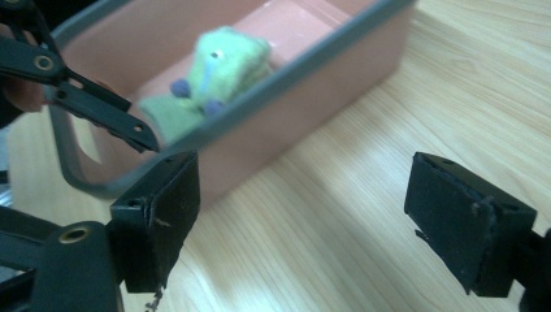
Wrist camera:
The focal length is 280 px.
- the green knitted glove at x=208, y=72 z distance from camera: 21.7 cm
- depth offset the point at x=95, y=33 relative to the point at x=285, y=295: 7.4 cm
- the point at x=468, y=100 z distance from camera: 21.6 cm
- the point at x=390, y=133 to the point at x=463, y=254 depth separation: 14.8 cm
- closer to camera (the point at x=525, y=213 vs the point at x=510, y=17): the point at x=525, y=213
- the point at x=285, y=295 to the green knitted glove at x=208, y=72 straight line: 17.0 cm
